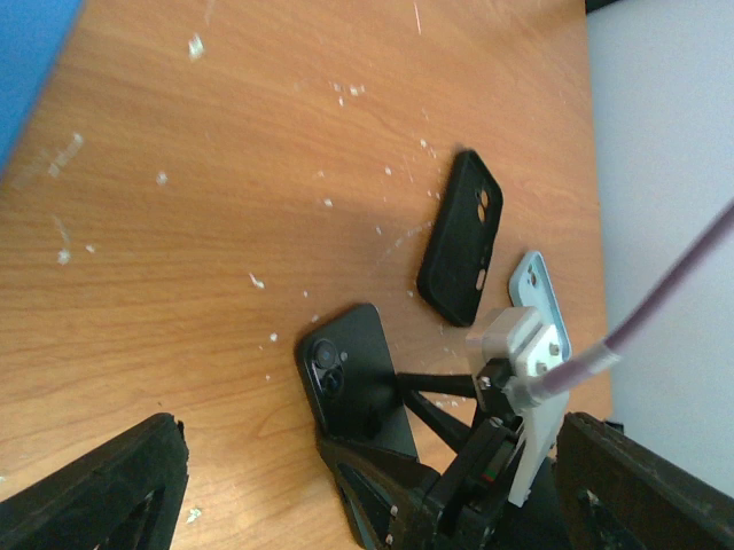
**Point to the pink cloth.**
not in frame

**What distance separates the black phone case from the camera?**
roughly 38.7 cm

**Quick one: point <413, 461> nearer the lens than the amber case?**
amber case not visible

